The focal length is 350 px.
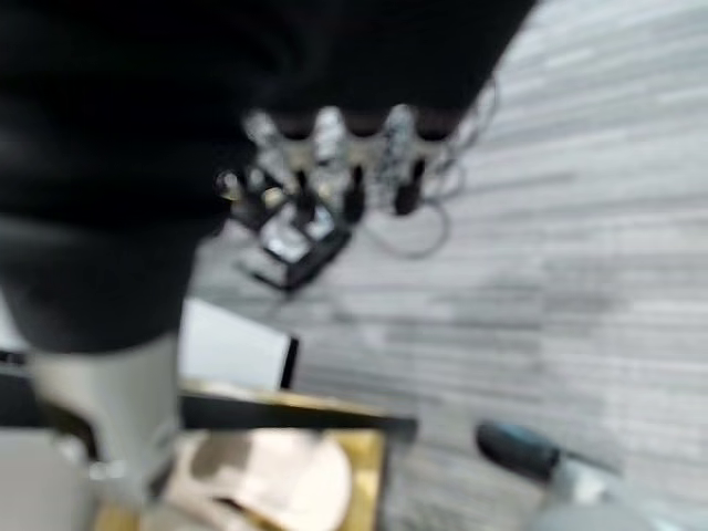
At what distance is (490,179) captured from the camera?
0.755m

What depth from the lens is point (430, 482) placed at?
1.987 ft

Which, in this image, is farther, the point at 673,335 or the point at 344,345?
the point at 344,345

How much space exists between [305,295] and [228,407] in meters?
0.624

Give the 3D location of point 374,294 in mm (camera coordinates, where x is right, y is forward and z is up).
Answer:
(84, 792, -28)

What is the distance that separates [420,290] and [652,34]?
0.701 meters

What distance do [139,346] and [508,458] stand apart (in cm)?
61.2

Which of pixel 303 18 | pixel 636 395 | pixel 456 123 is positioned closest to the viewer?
pixel 303 18

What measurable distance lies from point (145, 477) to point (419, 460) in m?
0.559

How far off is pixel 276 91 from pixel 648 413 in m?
0.679

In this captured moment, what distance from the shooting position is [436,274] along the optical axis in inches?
29.09

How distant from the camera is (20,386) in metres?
0.174

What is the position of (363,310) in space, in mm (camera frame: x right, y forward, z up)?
(59, 792, -63)

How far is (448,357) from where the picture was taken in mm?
668

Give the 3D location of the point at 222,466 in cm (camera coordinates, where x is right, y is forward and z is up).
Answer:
(-13.2, 40.6, -21.3)

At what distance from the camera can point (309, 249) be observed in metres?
0.847

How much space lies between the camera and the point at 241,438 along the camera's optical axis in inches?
16.28

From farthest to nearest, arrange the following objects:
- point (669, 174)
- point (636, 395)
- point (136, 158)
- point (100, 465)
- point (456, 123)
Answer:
point (669, 174)
point (636, 395)
point (100, 465)
point (456, 123)
point (136, 158)

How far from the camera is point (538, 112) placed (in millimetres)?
755

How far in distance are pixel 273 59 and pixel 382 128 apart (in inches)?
2.17

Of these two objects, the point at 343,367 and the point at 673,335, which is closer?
the point at 673,335

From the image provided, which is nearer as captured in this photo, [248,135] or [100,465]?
[248,135]

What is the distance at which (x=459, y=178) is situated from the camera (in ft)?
2.595
